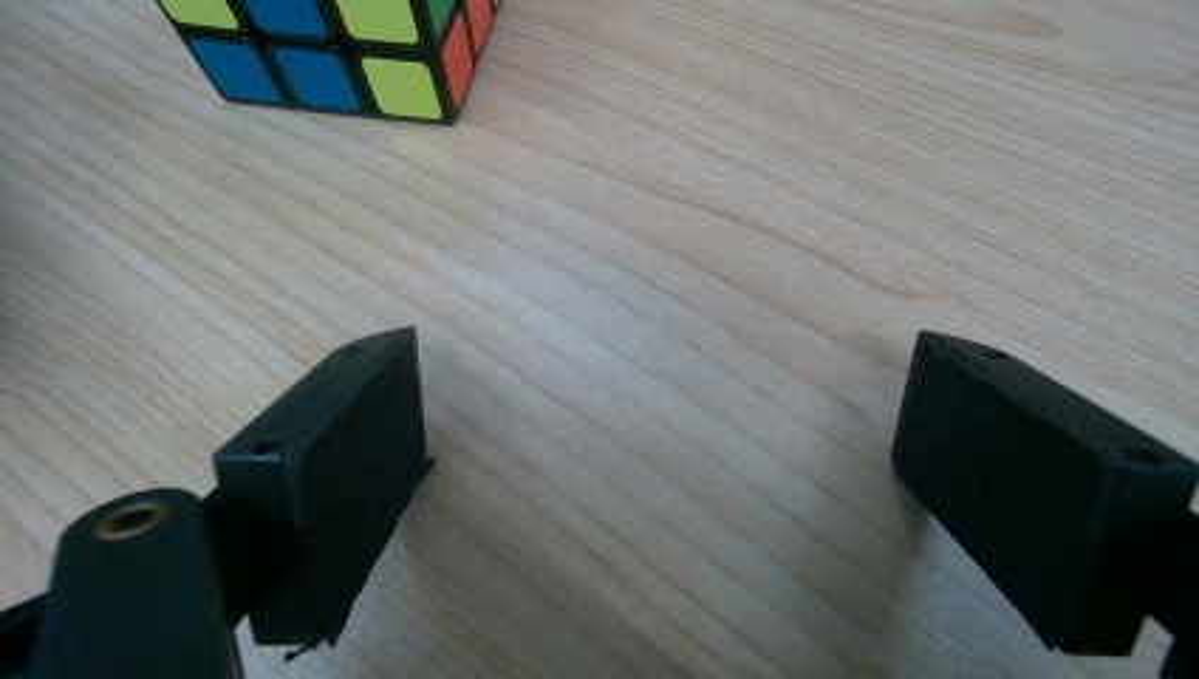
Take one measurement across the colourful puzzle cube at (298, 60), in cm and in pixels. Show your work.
Real size ~ 5.9 cm
Endpoints: (199, 60), (476, 60)
Apparent size = 476 - 199 = 277 px
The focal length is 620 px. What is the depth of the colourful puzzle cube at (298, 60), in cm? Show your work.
Distance = focal length * real size / apparent size = 620 * 5.9 / 277 = 13.2 cm
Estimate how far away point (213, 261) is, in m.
0.121
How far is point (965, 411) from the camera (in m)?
0.075
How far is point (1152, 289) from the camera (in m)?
0.116
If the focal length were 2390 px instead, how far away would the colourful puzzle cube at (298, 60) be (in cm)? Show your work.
Distance = focal length * real size / apparent size = 2390 * 5.9 / 277 = 50.9 cm
